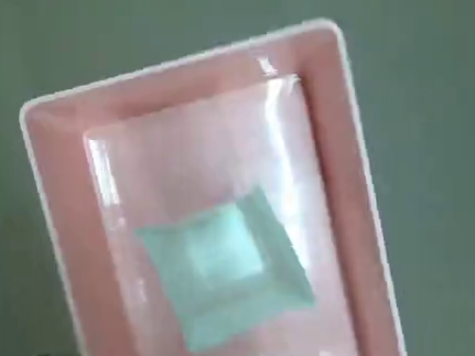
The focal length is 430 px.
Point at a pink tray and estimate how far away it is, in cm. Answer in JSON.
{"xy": [158, 144], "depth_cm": 40.9}
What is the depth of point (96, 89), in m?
0.315
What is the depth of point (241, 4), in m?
0.390
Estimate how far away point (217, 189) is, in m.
0.407
